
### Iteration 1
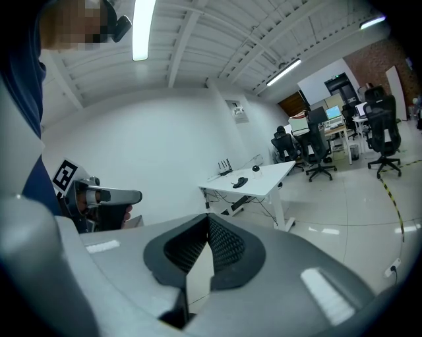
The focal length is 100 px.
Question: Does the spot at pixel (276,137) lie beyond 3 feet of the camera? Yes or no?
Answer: yes


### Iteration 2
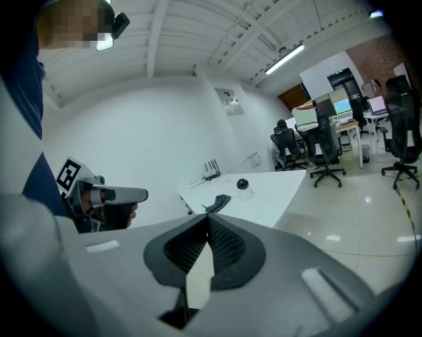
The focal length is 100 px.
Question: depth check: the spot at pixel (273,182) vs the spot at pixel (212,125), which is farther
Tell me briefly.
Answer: Farther: the spot at pixel (212,125)


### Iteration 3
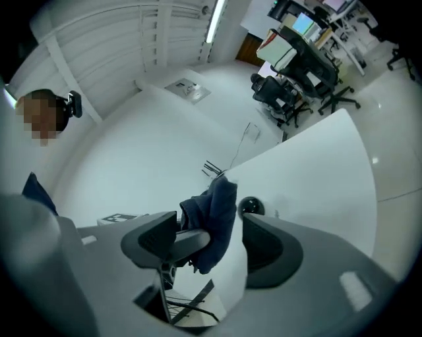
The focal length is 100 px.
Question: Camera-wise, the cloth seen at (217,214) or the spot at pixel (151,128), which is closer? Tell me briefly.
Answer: the cloth seen at (217,214)


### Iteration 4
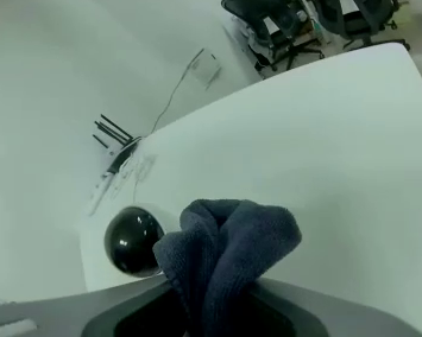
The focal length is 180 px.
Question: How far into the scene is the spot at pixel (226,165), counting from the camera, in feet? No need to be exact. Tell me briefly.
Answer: Somewhere near 1 foot.

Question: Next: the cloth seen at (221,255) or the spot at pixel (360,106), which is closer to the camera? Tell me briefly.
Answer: Going with the cloth seen at (221,255).


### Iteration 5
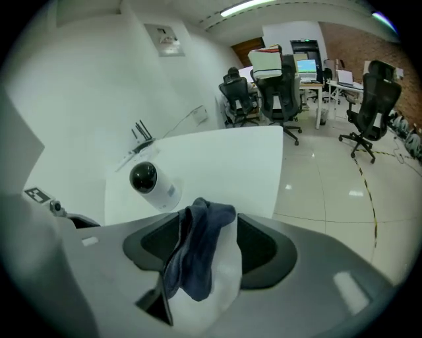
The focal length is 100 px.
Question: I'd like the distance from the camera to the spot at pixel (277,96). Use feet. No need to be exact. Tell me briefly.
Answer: The depth is 3 feet.

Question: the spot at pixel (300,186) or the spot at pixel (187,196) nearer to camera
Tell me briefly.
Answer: I'd say the spot at pixel (187,196).

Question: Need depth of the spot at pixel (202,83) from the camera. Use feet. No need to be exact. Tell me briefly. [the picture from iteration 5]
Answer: It's roughly 4 feet from the lens.

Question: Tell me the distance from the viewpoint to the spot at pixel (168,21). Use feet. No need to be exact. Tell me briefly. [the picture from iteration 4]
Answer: Close to 4 feet.

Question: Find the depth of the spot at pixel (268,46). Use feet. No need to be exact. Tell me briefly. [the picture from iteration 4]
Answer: It's 5 feet away.

